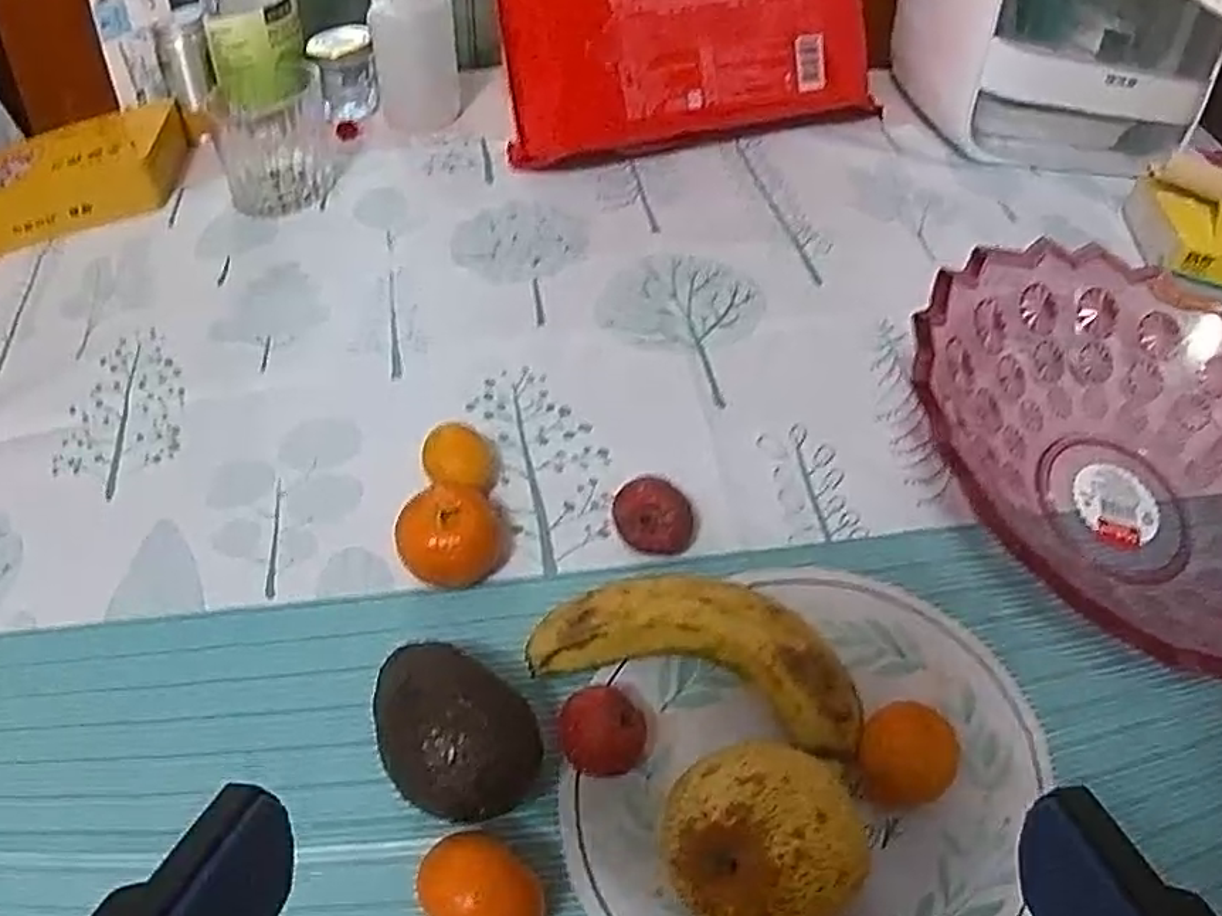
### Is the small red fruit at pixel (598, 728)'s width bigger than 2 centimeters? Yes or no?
Yes.

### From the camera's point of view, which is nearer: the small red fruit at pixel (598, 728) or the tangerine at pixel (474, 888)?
Looks like the tangerine.

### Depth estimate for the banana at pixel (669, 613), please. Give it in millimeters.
339 millimeters or so.

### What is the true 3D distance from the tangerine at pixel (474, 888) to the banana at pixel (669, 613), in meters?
Best guess: 0.131 meters.

